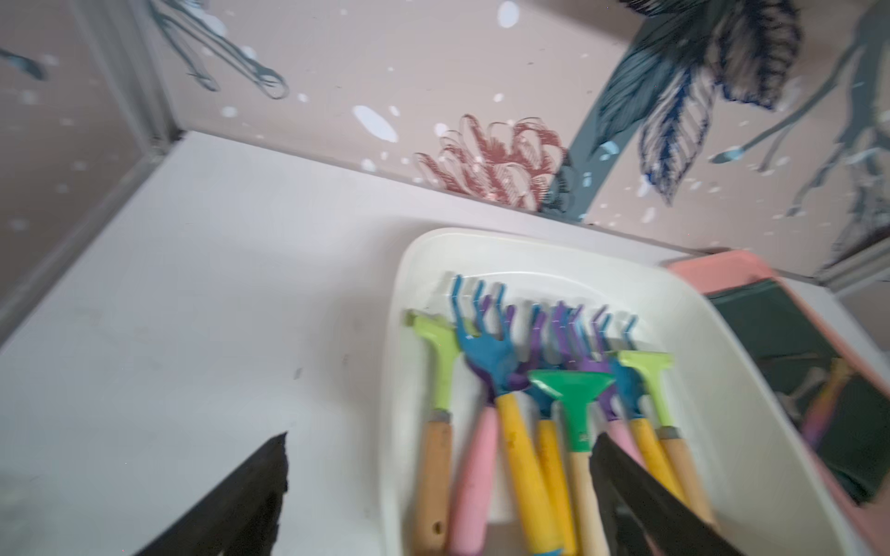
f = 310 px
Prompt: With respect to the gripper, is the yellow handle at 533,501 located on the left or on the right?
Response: right

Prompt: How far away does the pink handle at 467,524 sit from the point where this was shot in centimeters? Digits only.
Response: 22

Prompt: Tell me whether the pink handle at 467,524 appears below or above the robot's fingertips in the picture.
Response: below

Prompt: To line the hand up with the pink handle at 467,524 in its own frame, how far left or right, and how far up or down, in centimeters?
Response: right 2, then down 16

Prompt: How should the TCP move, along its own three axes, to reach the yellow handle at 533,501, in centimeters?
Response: right 7, then down 15, then forward 7

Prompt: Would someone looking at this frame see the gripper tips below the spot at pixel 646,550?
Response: no

